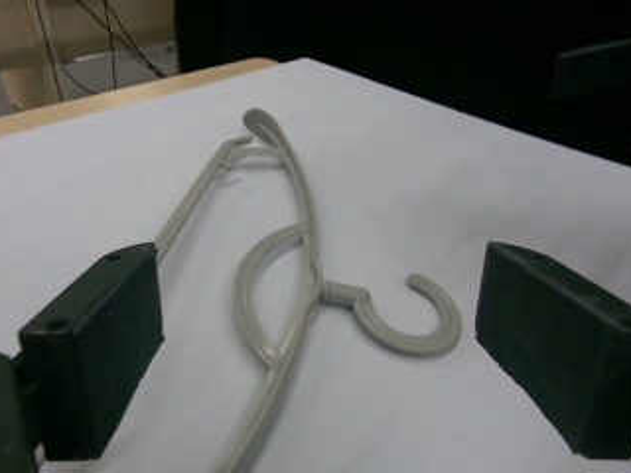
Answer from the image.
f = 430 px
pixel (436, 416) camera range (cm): 21.5
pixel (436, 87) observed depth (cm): 95.4
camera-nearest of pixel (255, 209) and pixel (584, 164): pixel (255, 209)
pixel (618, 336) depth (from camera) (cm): 6.7
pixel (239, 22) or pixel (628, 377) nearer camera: pixel (628, 377)
